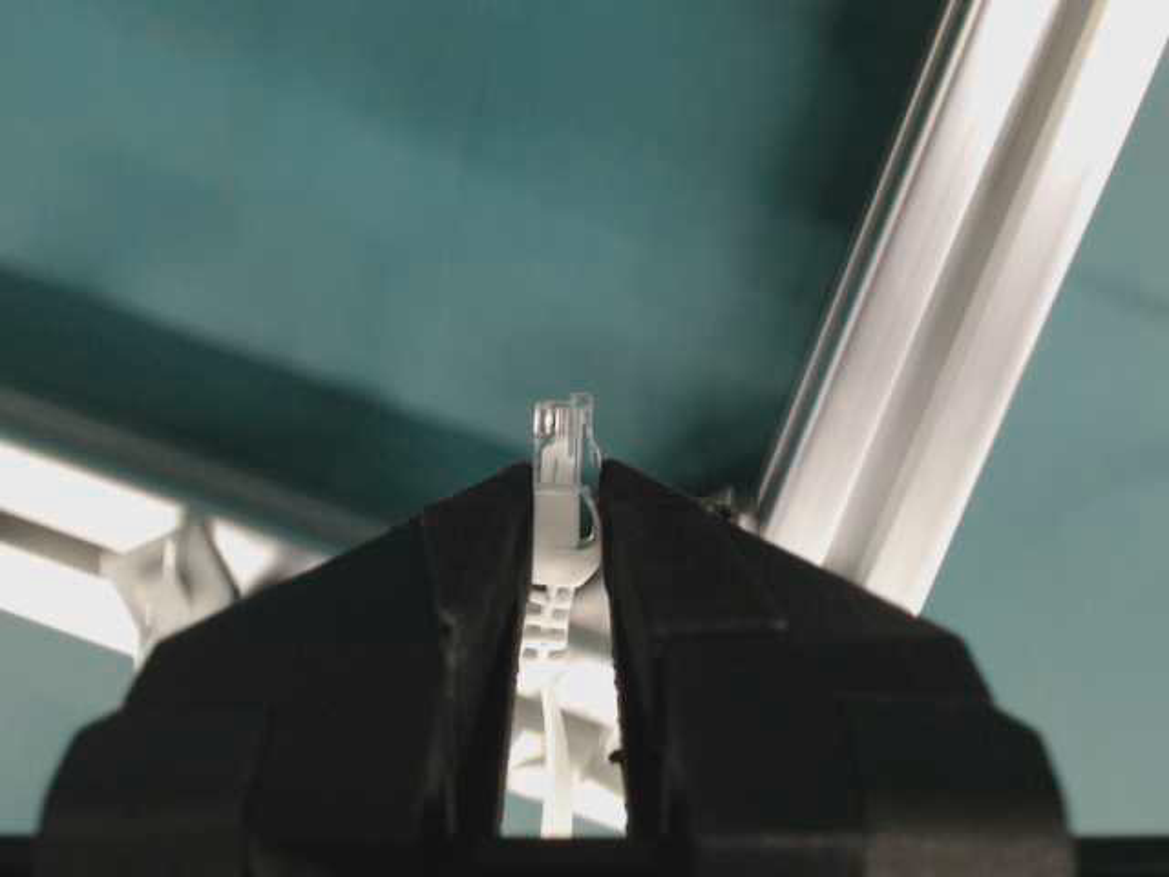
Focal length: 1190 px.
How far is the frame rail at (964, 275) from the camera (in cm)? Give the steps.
Physical span: about 3.0 cm
Edge pixels: (876, 237), (1049, 312)
Span in pixels = sqrt((1049 - 876)^2 + (312 - 237)^2) = 189 px
Distance from the camera = focal length * physical span / span in pixels = 1190 * 3.0 / 189 = 18.9 cm
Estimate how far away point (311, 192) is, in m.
0.226
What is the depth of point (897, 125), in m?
0.214
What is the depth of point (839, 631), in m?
0.090
